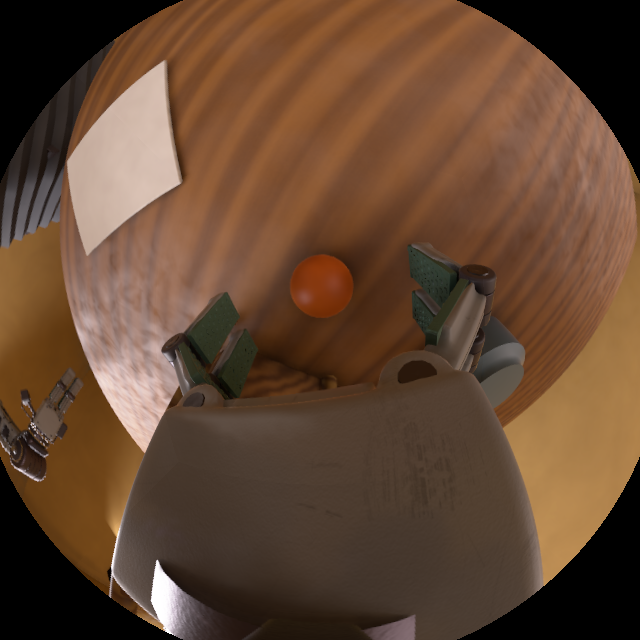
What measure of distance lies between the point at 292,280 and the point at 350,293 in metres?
0.037

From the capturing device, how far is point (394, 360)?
0.043 meters

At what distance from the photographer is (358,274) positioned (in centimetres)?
15.3

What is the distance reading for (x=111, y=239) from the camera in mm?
127

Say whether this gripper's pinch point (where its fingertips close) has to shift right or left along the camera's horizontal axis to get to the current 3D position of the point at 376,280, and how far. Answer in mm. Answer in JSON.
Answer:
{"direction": "right", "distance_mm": 42}

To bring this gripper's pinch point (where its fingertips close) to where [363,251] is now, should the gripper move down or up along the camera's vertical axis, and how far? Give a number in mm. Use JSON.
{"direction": "up", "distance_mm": 39}

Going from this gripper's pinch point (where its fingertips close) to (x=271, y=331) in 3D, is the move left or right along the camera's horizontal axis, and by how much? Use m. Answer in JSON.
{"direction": "left", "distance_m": 0.045}

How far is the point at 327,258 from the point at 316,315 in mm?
36

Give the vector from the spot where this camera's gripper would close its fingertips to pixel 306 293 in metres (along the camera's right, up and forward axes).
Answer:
(-0.009, 0.005, -0.008)

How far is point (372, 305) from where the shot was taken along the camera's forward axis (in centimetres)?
16.7

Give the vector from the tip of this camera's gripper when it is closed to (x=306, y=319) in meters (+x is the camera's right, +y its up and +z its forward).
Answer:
(-0.013, -0.010, 0.047)

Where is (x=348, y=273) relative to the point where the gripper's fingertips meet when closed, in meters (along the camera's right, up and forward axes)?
(0.016, 0.019, -0.002)

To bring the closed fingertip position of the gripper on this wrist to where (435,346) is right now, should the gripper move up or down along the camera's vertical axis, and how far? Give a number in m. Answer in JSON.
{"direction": "down", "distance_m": 0.017}

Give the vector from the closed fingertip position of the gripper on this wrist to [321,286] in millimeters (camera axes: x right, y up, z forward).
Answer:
(-1, 9, -11)

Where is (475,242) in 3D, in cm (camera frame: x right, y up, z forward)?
(12.7, 6.3, 13.1)

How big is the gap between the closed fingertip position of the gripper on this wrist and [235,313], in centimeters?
5.7

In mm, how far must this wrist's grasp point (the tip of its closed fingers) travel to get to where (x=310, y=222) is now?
57

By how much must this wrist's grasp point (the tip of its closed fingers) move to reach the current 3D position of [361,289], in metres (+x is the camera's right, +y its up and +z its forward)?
(0.031, 0.013, 0.031)

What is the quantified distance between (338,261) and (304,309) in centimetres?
3.7

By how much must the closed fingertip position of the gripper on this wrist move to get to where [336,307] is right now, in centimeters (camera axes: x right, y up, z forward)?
(0.8, -0.3, -0.2)
